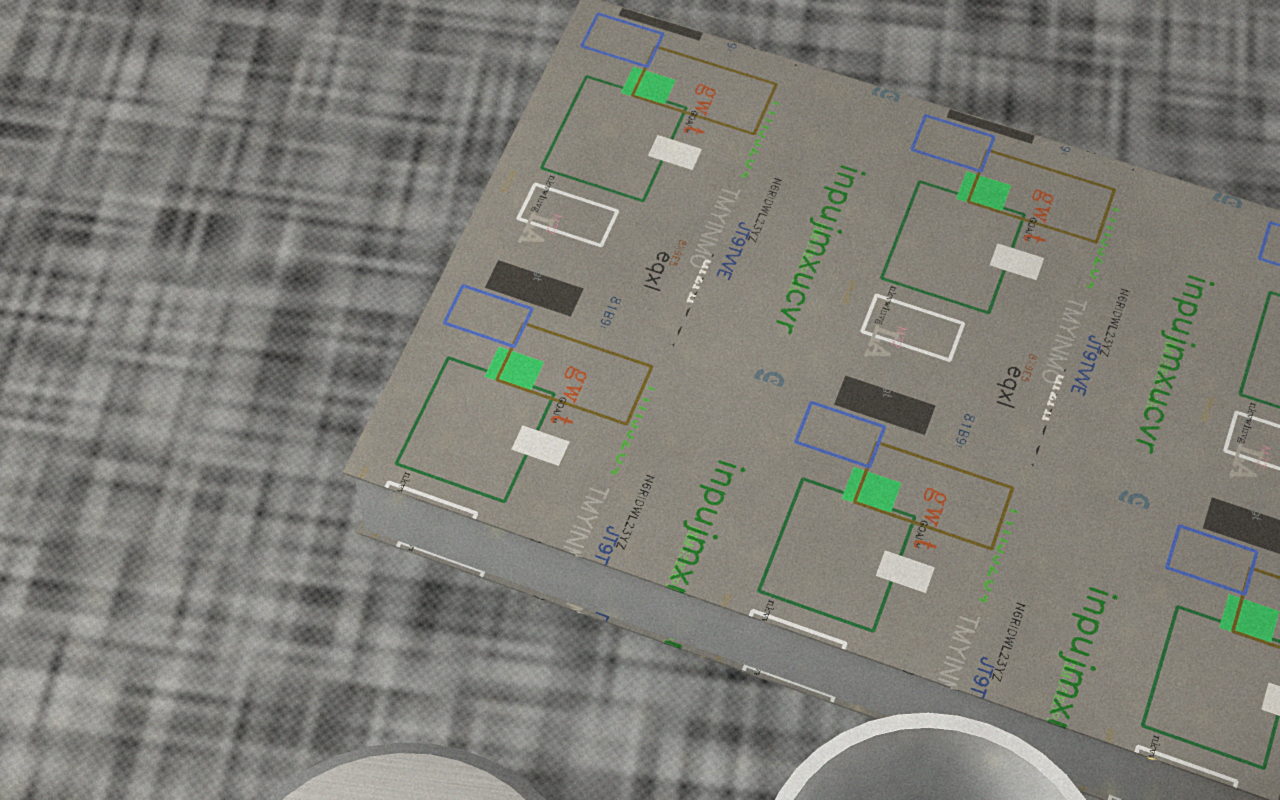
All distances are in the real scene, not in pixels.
How far is the spot at pixel <851, 721> to the spot at pixel <440, 379>? -> Approximately 12.9 centimeters
How far does the spot at pixel <643, 84> lie from the point of view of this shot? -> Approximately 60.3 centimeters
Looking at this photo, what's the depth of the spot at pixel <440, 379>? -> Approximately 55.9 centimeters
depth from camera for the spot at pixel <654, 204> -> Approximately 58.4 centimeters
Estimate the distance that separates the spot at pixel <654, 204> and the spot at pixel <746, 268>. -> Approximately 3.0 centimeters
How far away from the viewer does the spot at pixel <716, 166> sit? -> Approximately 59.0 centimeters
Where along the depth axis is the spot at pixel <746, 268>, counting from the camera? -> Approximately 57.5 centimeters
What distance separates the spot at pixel <905, 668> from the camera? -> Approximately 52.4 centimeters
